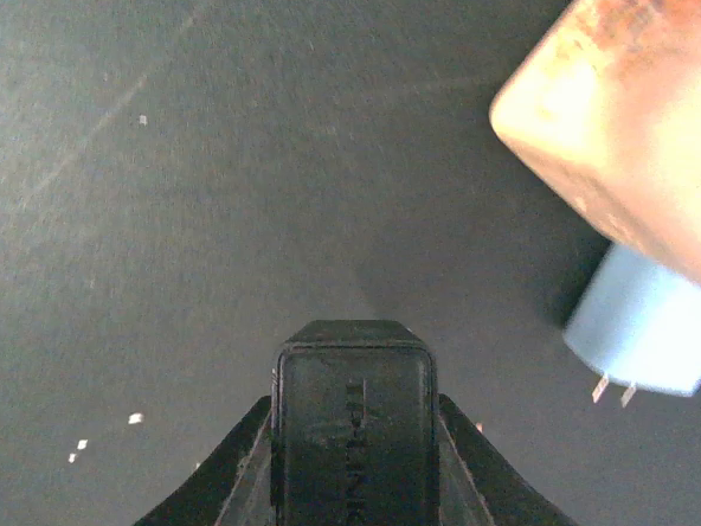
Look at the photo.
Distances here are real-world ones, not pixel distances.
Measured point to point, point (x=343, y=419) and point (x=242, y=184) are three inches apart.
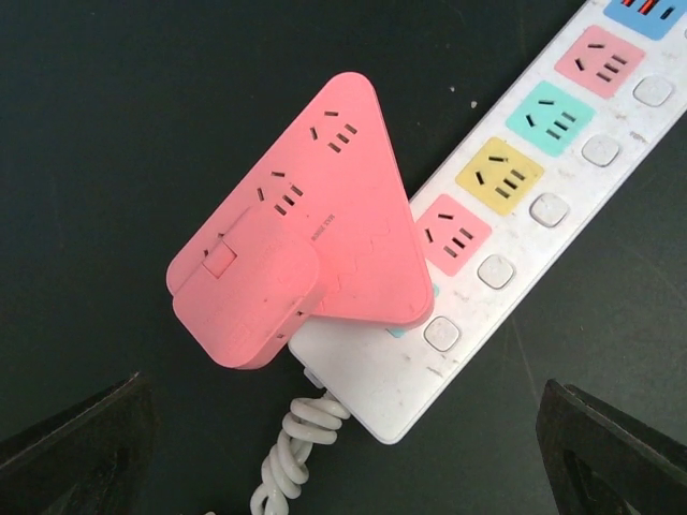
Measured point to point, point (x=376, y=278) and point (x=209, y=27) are ten inches apart.
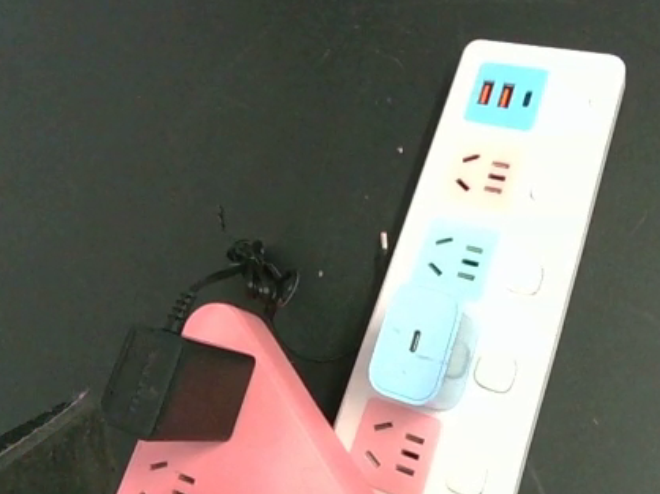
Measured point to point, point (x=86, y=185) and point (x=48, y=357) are four inches apart.
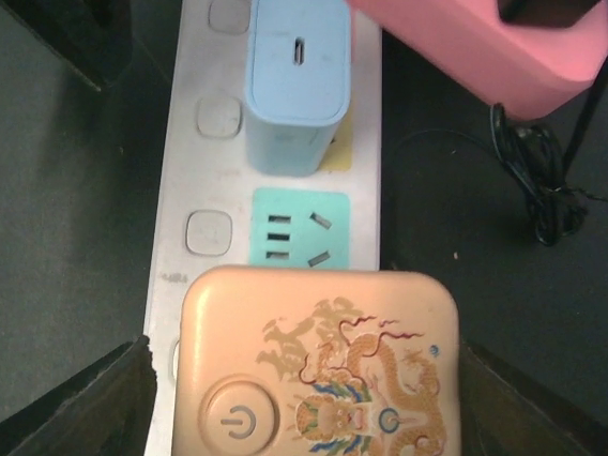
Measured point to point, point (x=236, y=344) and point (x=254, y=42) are three inches apart.
